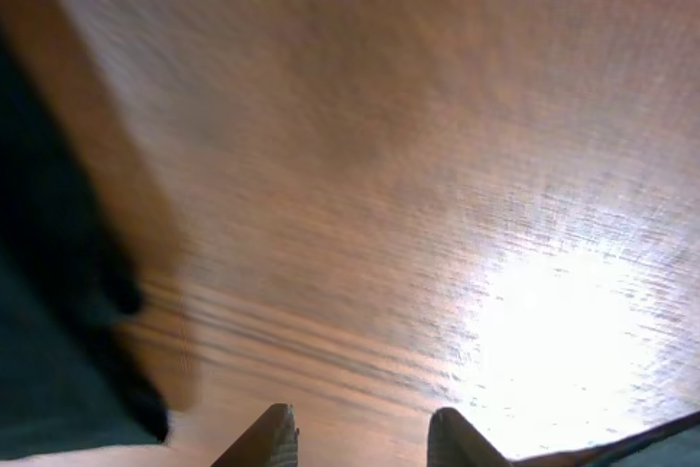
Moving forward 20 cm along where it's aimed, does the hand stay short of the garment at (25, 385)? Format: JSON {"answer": false}
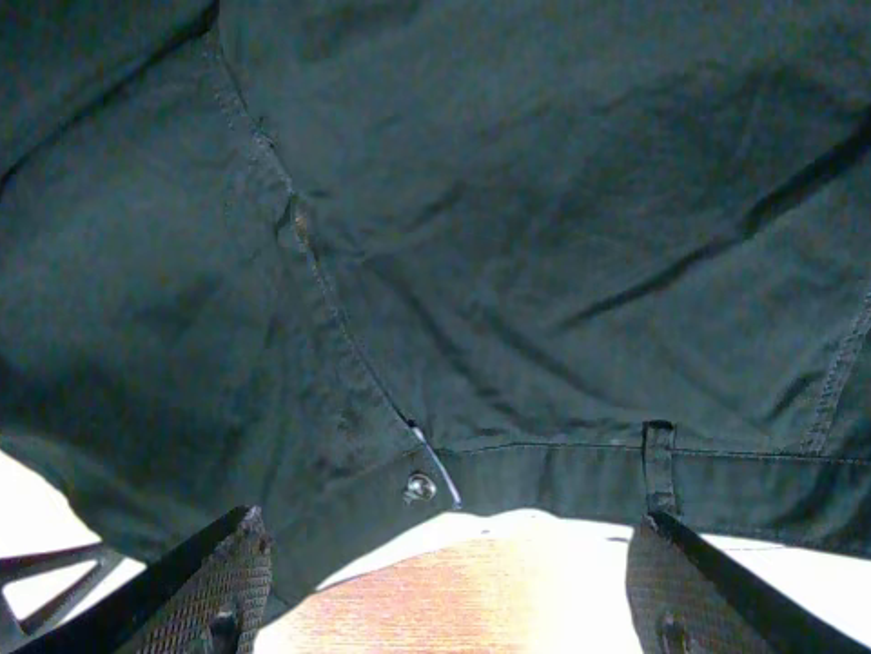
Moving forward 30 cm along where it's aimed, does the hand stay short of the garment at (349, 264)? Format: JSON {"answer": false}
